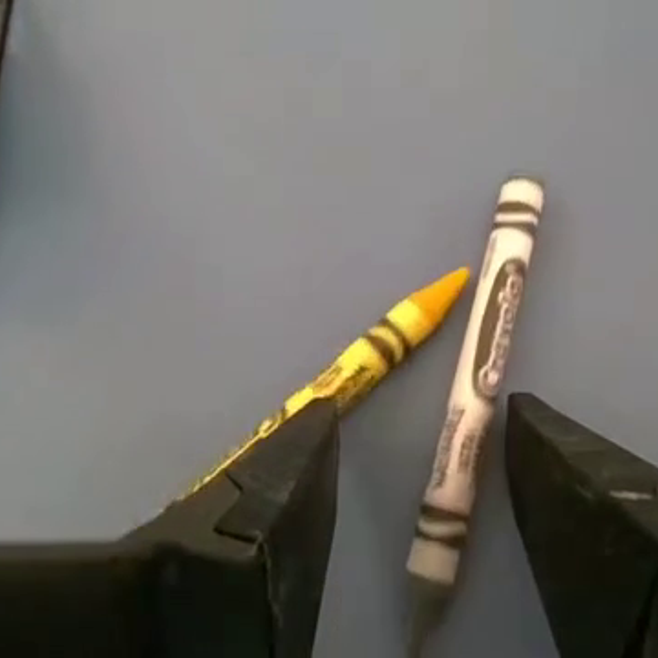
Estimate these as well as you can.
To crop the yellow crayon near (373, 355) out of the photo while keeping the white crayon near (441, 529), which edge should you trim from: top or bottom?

top

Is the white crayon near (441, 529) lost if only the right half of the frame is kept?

no

